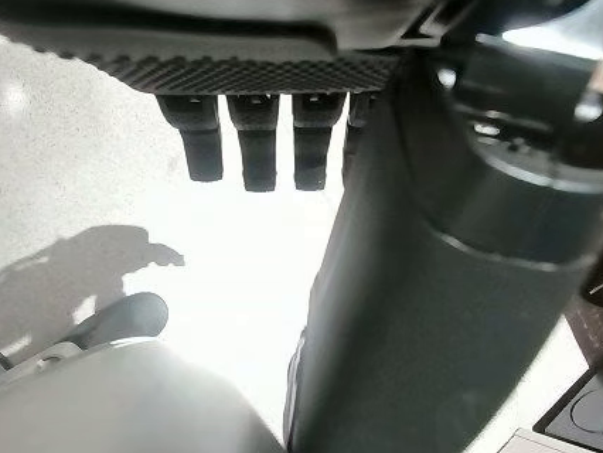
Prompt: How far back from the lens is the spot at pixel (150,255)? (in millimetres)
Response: 613 mm from the camera.

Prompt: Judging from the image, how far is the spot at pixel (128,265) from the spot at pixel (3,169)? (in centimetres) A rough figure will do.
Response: Around 19 cm.

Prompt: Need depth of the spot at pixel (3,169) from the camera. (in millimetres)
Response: It's 562 mm away.

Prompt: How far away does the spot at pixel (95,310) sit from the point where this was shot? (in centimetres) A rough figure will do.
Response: It's roughly 59 cm from the lens.

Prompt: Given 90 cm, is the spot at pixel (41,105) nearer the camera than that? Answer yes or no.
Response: yes

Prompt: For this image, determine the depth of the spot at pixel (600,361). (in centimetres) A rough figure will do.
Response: Around 78 cm.

